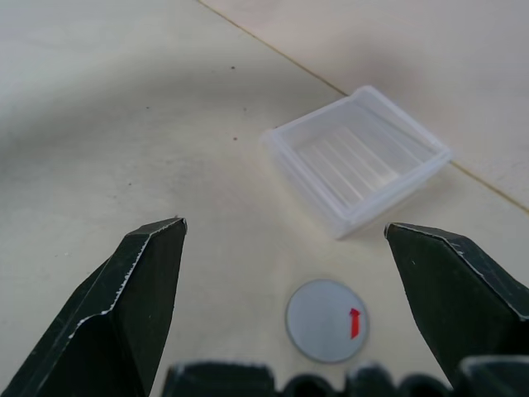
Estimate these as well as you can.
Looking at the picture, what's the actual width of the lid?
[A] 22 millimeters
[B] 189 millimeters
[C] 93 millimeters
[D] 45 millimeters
D
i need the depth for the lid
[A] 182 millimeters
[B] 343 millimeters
A
